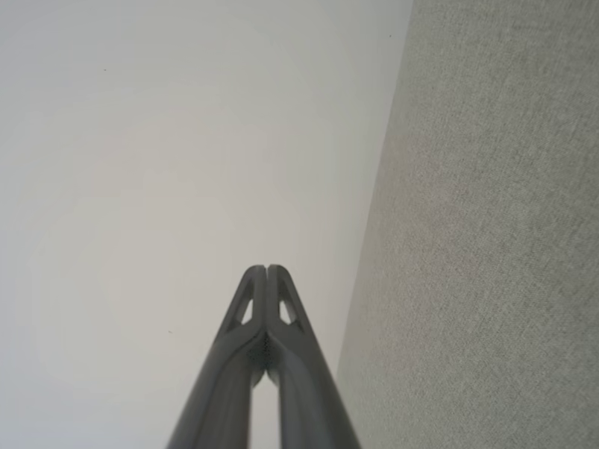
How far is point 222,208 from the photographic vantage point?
0.58 m

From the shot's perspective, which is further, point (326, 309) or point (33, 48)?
point (326, 309)

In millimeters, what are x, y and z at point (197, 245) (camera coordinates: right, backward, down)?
(-170, -605, 36)

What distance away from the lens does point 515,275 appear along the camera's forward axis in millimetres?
192

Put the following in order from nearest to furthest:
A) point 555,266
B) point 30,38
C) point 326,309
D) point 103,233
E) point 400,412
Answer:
point 555,266, point 400,412, point 30,38, point 103,233, point 326,309

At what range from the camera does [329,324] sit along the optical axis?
29.86 inches

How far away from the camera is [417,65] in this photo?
1.028 ft

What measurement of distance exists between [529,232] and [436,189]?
91 millimetres

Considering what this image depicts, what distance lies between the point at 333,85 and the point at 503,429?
1.511ft

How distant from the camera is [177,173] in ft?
1.79

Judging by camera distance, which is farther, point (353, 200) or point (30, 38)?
point (353, 200)

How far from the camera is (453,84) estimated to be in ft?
0.81

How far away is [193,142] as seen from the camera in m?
0.53

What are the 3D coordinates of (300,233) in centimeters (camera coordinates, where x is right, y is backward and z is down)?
(0.2, -63.6, 1.4)

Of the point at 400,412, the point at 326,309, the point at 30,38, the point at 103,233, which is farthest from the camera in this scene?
the point at 326,309

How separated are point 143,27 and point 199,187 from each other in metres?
0.23

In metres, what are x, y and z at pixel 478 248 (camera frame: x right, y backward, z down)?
(0.101, -0.219, 0.014)

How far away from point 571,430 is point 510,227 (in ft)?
0.30

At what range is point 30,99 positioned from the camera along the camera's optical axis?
45.6cm

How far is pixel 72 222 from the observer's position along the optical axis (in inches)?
21.72

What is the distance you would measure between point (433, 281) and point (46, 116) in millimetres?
523

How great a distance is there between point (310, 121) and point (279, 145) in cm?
5.8

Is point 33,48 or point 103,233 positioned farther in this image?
point 103,233
